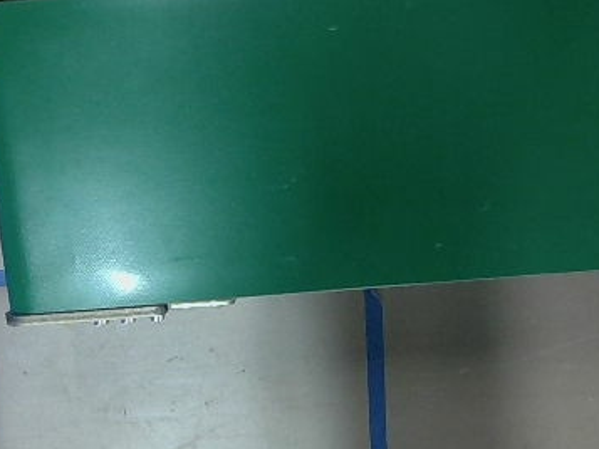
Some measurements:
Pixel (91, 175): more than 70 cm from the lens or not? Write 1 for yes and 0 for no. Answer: 0
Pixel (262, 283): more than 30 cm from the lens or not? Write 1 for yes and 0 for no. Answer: 1
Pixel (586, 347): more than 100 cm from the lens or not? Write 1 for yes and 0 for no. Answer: 0
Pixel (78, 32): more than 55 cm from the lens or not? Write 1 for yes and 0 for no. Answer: 0
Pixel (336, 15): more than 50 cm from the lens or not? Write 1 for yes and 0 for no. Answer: 0
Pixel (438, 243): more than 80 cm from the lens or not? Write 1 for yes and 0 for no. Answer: 0
